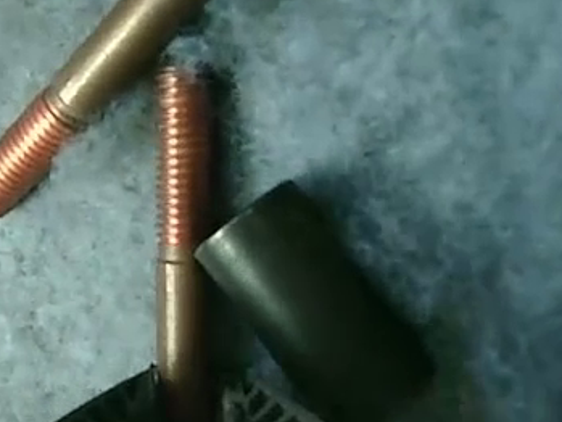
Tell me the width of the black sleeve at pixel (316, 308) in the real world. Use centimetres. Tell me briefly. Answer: I'd say 1.8 cm.
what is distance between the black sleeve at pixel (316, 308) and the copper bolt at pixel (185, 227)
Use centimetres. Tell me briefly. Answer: My estimate is 2.6 cm.
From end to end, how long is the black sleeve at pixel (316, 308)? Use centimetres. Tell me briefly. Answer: 3.5 cm, roughly.
